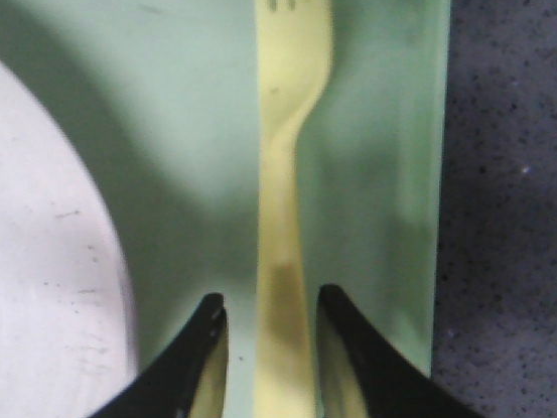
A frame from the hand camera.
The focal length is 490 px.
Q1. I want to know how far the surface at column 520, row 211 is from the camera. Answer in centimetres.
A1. 15.8 centimeters

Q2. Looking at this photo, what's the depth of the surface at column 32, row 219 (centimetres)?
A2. 14.4 centimeters

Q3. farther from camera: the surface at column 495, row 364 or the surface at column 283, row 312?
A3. the surface at column 495, row 364

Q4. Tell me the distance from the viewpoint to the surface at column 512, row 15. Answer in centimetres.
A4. 15.0 centimeters

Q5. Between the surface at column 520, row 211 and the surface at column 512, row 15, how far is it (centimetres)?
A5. 5.9 centimeters

